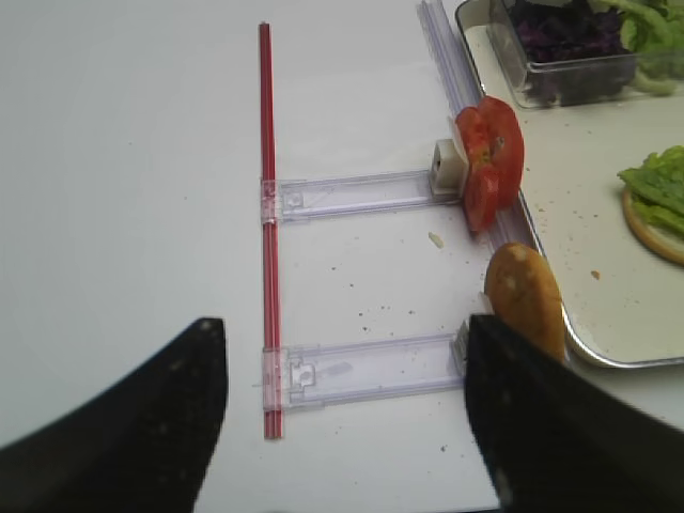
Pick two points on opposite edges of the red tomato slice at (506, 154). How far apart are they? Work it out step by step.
Actual size ≈ 7.6 cm
Edge pixels: (494, 97), (516, 199)
Size in the image = sqrt((516 - 494)^2 + (199 - 97)^2) = 104 px
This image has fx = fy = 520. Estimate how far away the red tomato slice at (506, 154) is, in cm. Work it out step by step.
Depth = focal length * actual size / size in the image = 520 * 7.6 / 104 = 38.0 cm
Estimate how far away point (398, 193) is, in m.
0.409
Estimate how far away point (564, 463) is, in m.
0.072
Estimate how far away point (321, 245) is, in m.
0.386
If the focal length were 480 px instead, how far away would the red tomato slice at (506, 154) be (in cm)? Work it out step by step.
Depth = focal length * actual size / size in the image = 480 * 7.6 / 104 = 35.1 cm
